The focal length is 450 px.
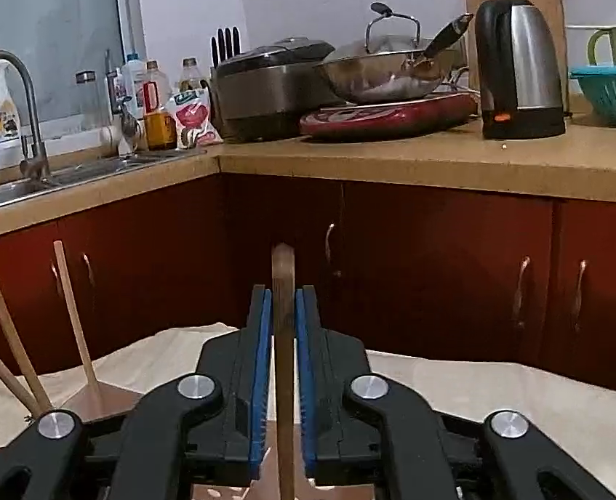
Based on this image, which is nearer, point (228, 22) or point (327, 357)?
point (327, 357)

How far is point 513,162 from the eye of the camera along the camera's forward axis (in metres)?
0.51

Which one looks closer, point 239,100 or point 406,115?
point 406,115

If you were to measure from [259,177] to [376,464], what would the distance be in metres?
0.85

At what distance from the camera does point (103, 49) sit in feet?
4.53

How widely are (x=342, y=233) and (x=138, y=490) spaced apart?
720 millimetres

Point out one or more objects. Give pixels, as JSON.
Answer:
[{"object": "darker wooden stick", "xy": [284, 461]}]

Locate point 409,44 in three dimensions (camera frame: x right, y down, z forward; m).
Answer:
(0.202, -0.393, 0.792)

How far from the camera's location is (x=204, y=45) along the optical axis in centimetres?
148.5

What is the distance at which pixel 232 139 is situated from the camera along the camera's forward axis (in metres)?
1.18

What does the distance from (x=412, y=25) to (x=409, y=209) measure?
1.261ft

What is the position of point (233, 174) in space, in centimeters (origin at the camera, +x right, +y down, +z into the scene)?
(-16.3, -16.3, 95.9)

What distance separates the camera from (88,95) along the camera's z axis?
1.33 meters

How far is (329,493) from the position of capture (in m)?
0.22

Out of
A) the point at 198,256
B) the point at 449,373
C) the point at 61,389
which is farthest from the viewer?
the point at 198,256

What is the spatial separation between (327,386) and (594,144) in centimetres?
63.3

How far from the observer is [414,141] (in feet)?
2.46

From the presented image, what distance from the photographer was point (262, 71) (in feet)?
3.27
